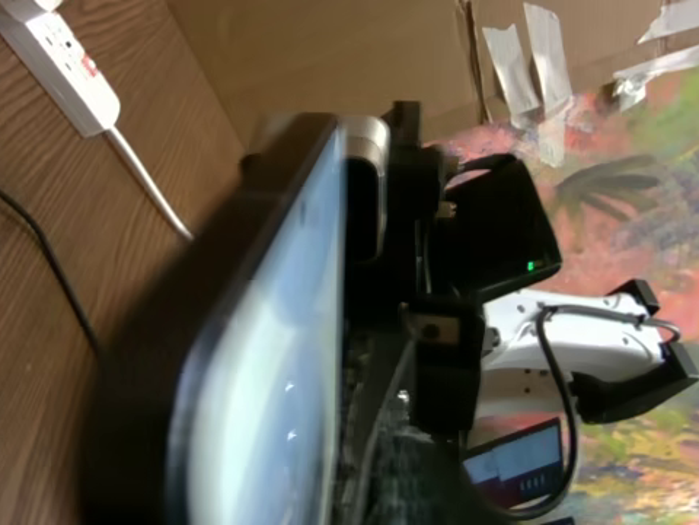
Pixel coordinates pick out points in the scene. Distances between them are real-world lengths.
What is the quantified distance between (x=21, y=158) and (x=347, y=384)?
0.341 m

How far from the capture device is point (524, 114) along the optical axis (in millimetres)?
897

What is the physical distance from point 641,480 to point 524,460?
81.1 cm

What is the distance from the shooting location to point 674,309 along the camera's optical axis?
1321mm

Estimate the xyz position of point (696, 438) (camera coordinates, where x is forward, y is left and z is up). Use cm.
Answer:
(179.1, -129.2, -65.4)

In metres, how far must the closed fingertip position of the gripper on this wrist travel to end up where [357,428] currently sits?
0.037

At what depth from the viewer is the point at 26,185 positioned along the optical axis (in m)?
0.342

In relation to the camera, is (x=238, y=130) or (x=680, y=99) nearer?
(x=238, y=130)

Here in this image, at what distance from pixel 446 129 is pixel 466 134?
0.184 ft

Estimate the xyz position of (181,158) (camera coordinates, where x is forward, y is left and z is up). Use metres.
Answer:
(0.604, 0.218, 0.135)

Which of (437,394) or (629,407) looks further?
(629,407)

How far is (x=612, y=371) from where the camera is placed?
0.397 m

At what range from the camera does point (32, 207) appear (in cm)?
34.3

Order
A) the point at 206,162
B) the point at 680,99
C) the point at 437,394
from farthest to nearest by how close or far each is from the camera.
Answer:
the point at 680,99, the point at 206,162, the point at 437,394

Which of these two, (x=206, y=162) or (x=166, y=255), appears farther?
(x=206, y=162)

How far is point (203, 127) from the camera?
0.702m

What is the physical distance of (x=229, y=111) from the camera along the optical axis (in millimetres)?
824

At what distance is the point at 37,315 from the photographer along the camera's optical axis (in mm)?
320

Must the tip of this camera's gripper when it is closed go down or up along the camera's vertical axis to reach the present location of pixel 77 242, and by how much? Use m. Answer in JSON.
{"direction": "up", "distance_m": 0.050}

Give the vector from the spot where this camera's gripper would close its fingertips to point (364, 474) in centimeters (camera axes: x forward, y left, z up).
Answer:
(2.8, -0.8, -2.1)

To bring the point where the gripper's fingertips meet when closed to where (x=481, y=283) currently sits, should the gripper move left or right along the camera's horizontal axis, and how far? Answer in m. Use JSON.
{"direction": "right", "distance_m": 0.068}

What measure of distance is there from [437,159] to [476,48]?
2.494 feet

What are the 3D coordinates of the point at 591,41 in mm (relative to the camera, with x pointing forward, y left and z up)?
(815, -412, 376)

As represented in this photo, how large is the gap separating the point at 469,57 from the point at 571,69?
189 mm

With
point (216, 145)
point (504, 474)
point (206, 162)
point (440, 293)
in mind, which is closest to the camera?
point (440, 293)

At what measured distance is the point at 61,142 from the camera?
0.392 metres

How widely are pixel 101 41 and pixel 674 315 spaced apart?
1.496 metres
